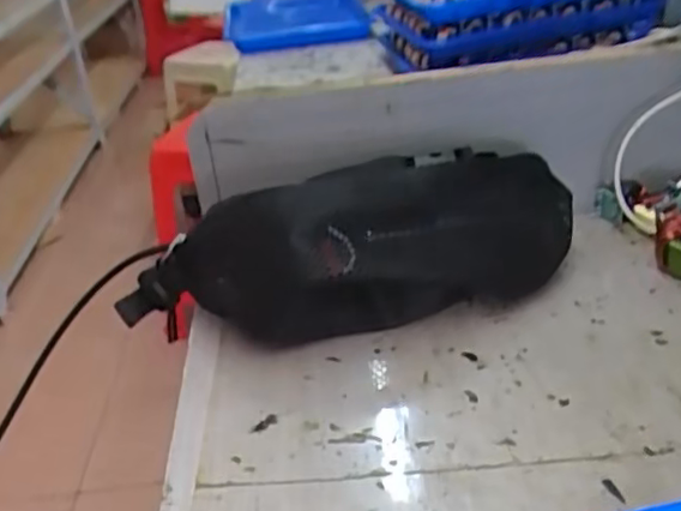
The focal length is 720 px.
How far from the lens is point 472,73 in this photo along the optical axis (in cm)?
50.9

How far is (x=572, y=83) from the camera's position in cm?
52.1

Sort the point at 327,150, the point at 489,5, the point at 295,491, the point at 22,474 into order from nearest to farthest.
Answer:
the point at 295,491 < the point at 327,150 < the point at 489,5 < the point at 22,474

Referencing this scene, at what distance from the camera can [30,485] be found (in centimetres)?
139.1

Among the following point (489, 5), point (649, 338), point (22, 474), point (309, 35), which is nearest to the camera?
point (649, 338)

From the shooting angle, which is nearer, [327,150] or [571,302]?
[571,302]

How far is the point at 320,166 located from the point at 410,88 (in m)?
0.092

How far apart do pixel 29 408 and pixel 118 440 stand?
18.9 centimetres

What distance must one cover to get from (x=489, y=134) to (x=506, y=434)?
237 millimetres

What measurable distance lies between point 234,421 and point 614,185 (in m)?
0.329

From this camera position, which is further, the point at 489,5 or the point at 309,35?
the point at 309,35

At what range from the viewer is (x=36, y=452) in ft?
4.622

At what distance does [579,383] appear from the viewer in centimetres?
41.0

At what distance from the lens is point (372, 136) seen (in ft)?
1.742

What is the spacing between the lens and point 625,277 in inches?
19.39

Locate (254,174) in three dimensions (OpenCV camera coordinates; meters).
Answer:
(-0.068, -0.064, 0.571)

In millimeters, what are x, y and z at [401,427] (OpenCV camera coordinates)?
(33, 94, 394)

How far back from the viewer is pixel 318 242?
44.3 cm

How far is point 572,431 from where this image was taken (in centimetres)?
38.0

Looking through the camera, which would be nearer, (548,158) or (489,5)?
(548,158)

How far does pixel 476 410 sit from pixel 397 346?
77 mm

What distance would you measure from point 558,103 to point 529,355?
0.646 ft

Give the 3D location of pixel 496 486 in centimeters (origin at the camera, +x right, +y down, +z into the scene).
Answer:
(7.8, 11.4, 35.8)
